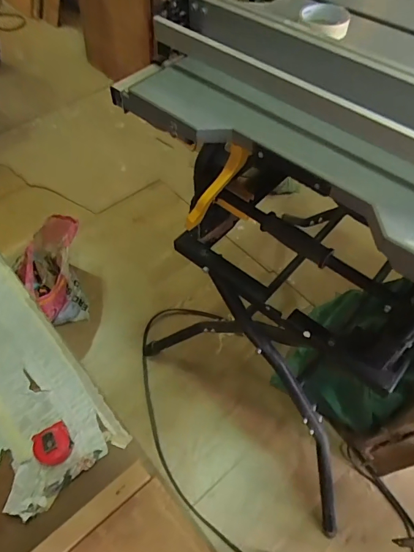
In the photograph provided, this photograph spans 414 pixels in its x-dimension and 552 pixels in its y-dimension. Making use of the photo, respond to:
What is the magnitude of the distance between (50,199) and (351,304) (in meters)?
1.178

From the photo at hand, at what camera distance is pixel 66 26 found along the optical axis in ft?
7.210

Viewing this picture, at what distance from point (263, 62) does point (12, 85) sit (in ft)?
5.946

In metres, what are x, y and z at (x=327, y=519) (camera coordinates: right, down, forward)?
(0.286, 0.579, 0.970)

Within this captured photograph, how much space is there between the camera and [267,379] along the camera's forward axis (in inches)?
47.59

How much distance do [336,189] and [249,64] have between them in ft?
0.659

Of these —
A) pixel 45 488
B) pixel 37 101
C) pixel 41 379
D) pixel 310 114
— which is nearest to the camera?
pixel 310 114

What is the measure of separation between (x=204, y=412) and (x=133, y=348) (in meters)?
0.315

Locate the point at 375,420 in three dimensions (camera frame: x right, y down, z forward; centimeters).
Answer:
(42.3, 36.4, 102.6)

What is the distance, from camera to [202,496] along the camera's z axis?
1038 mm

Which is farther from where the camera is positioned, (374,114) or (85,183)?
(85,183)

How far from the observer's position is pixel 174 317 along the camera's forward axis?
1.334 meters

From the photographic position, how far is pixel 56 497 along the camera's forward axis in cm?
68.2

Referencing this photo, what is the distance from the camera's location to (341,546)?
988 mm

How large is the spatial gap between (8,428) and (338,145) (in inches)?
29.01

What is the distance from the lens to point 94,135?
1.602 metres

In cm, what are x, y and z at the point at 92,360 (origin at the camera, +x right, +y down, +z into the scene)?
(-35.1, 26.1, 125.6)

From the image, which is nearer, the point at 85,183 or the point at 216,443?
the point at 216,443

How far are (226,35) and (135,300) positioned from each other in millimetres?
948

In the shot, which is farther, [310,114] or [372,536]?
[372,536]

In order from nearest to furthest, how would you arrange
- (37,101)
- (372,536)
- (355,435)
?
(372,536) < (355,435) < (37,101)

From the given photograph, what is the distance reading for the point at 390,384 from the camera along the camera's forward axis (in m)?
0.641

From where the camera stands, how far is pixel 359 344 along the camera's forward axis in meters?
0.638
